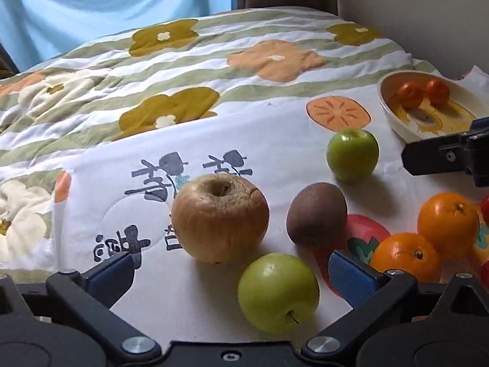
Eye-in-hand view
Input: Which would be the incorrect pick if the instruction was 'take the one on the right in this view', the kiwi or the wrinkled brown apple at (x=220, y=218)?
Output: the wrinkled brown apple
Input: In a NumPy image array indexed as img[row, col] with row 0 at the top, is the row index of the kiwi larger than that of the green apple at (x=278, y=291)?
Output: no
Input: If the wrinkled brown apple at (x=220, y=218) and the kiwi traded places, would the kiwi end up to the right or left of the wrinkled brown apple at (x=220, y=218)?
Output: left
